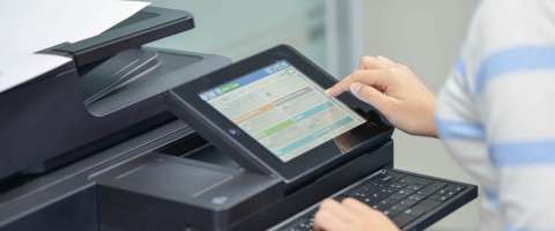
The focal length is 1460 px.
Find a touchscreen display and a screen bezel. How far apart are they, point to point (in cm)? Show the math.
Touchscreen display: at (282, 110), depth ~ 180.0 cm
Screen bezel: at (250, 142), depth ~ 173.8 cm
Gap across the image ~ 5.5 cm
Depth gap = 180.0 - 173.8 = 6.2 cm
Total distance = sqrt(gap across the image**2 + depth gap**2) = sqrt(5.5**2 + 6.2**2) = 8.3 cm
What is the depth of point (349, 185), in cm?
182.5
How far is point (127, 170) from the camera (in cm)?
178.3
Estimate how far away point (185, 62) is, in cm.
205.8
